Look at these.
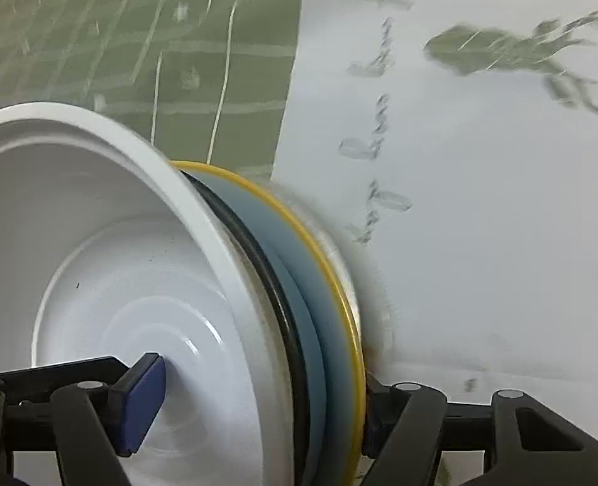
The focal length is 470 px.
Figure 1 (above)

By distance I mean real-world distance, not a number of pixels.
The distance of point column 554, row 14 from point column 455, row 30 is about 8 cm.
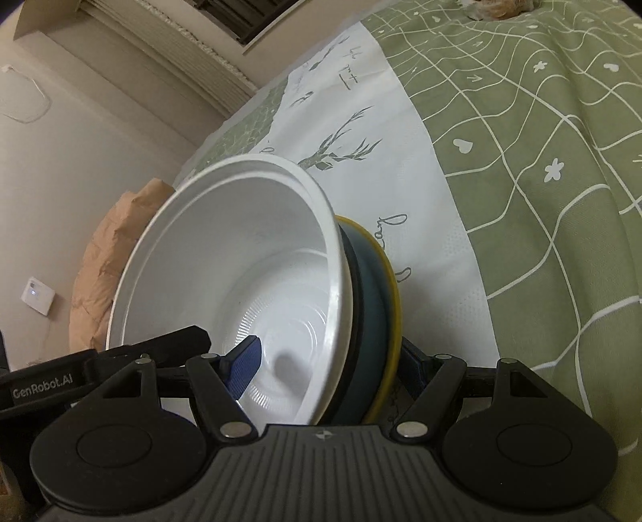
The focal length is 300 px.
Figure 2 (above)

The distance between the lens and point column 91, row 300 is 74 cm.
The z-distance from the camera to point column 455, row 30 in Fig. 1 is 29 cm.
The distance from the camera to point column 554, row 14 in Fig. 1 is 28 cm.
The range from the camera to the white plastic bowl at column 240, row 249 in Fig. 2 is 15 cm.
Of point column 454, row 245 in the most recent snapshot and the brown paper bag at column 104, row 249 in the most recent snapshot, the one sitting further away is the brown paper bag at column 104, row 249 in the most recent snapshot.
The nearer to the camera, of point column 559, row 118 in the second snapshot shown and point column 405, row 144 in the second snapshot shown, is point column 559, row 118 in the second snapshot shown.
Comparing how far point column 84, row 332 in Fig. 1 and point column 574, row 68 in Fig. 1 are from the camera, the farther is point column 574, row 68 in Fig. 1.
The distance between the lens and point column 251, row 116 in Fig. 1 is 31 cm.
